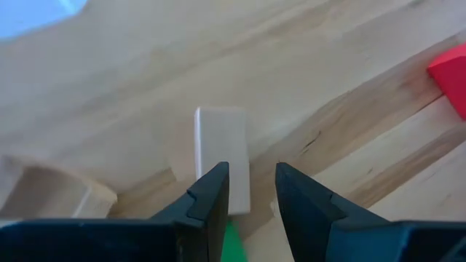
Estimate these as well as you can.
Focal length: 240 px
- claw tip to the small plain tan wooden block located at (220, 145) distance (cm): 5.1
